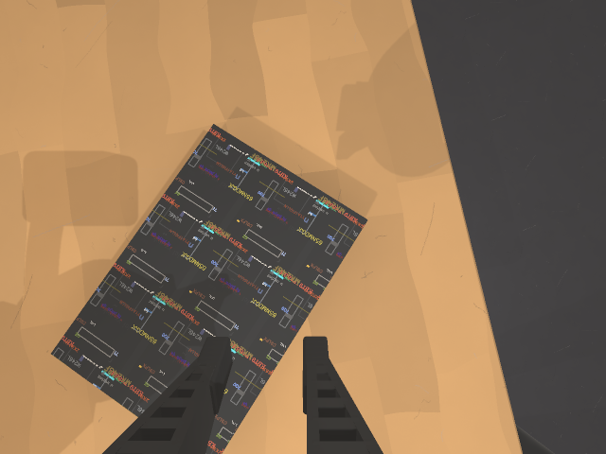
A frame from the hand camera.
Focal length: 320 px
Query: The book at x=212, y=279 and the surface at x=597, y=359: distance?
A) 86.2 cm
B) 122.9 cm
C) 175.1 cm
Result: B
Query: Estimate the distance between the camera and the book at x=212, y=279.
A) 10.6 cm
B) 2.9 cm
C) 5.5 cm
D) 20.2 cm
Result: D
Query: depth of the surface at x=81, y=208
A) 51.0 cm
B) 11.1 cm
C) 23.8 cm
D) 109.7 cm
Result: C
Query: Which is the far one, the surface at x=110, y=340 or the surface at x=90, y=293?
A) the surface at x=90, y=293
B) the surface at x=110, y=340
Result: A
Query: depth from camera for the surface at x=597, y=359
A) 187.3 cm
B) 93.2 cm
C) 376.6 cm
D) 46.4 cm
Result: B
